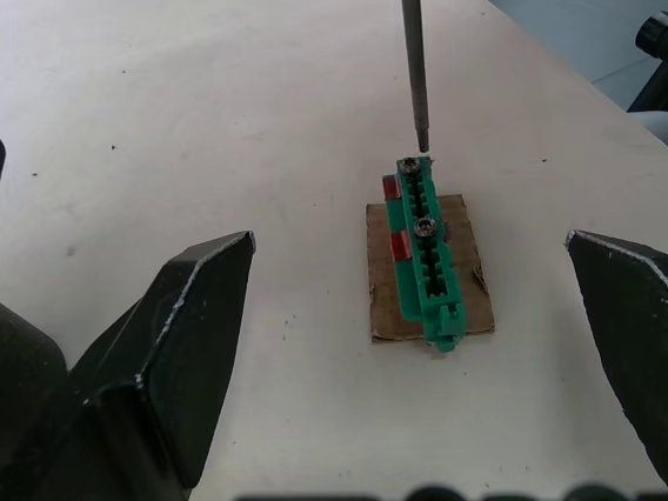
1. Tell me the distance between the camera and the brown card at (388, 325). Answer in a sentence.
From where the picture was taken, the brown card at (388, 325) is about 105mm away.
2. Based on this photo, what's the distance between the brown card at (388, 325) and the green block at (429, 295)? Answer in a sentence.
Going straight from the brown card at (388, 325) to the green block at (429, 295) covers 14mm.
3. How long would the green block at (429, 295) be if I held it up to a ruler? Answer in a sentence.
The actual length of the green block at (429, 295) is close to 46mm.
